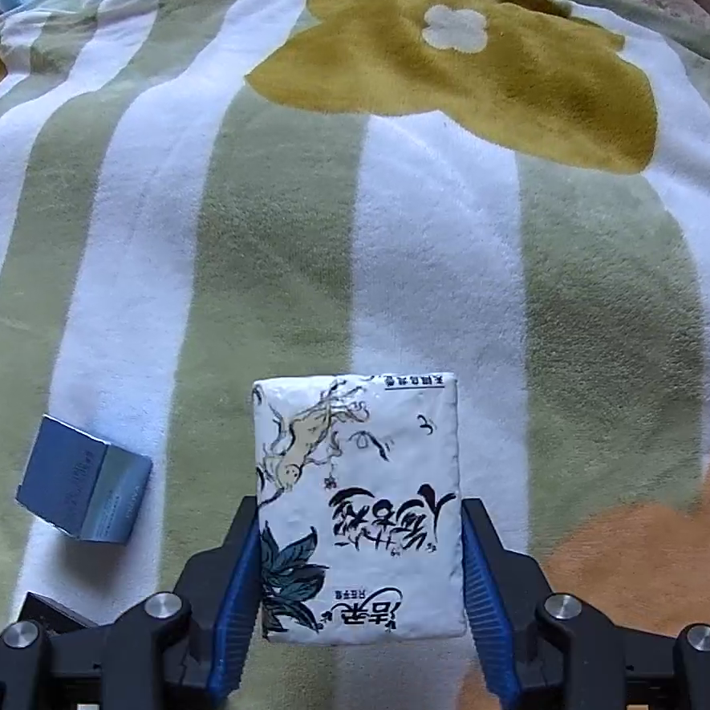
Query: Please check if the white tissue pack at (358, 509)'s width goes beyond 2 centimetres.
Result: yep
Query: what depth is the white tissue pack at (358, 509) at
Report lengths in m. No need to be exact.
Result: The white tissue pack at (358, 509) sits about 0.10 metres away.
